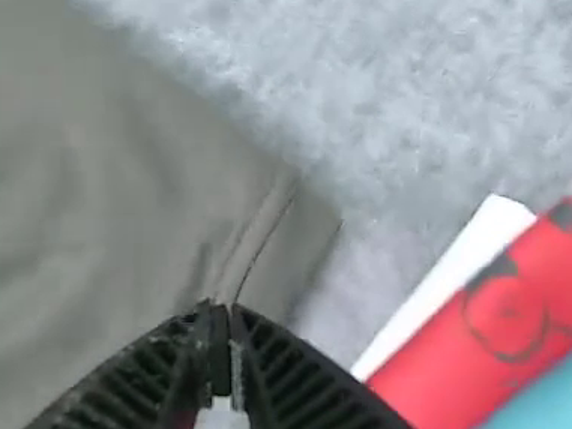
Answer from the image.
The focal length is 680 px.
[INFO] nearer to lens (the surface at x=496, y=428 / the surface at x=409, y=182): surface at x=496, y=428
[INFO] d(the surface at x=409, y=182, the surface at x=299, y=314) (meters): 0.06
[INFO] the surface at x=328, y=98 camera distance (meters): 0.21
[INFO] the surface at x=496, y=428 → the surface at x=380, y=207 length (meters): 0.07
